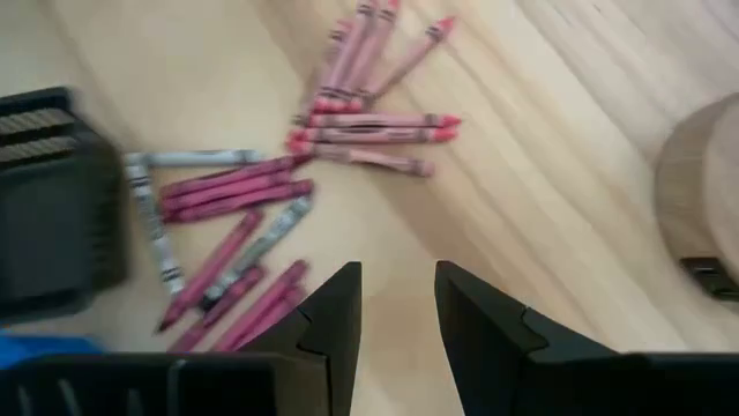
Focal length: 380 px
**Which is closer to the end-of-arm tool, the black basket at <62, 190> or the grey-silver crayon at <283, 224>?**
The grey-silver crayon.

**Left of the end effector or right of it, where's the grey crayon at <140, 180>?**
Left.

**how much do i slide the jaws over and up or down so they're lined up on the thin crayon at <186, 301>
Report lengths in cm. A rough figure will do.**
Left by 12 cm and down by 7 cm.

**If the gripper moves 20 cm in the direction it points, is it still short of the grey crayon at <140, 180>, or not?**
Nope.

**How far must the jaws travel forward to reach the level of the thin crayon at <186, 301>, in cm? A rough figure will do.**
~9 cm.

